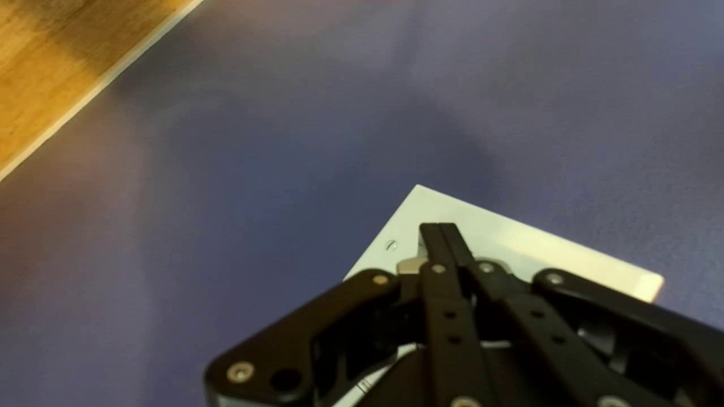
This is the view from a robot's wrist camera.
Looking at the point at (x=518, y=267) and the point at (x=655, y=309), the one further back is the point at (x=518, y=267).
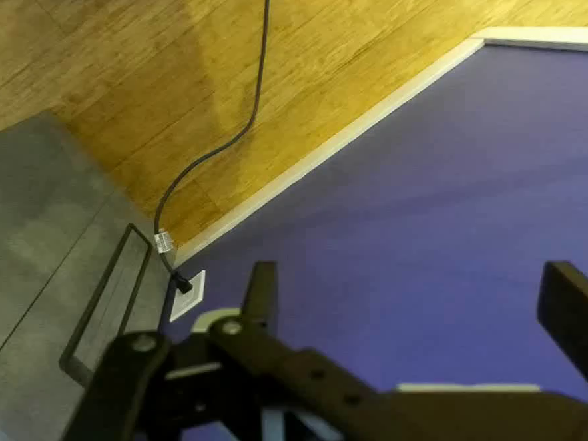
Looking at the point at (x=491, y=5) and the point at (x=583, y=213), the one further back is the point at (x=491, y=5).
